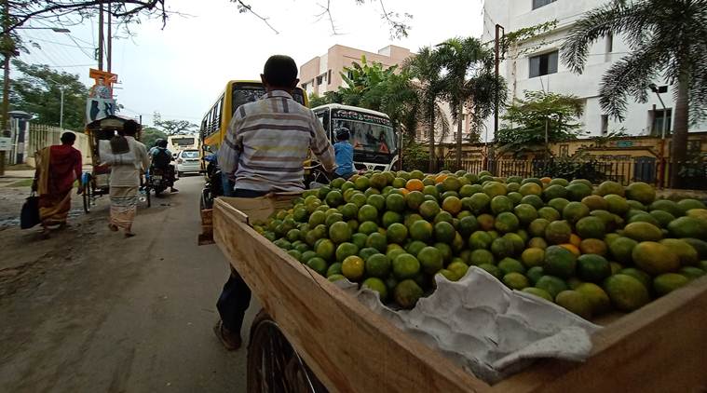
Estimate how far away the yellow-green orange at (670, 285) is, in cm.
110.4
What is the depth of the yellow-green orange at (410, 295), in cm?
134.6
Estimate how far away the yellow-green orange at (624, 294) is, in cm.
110.7
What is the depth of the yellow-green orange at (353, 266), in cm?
149.4
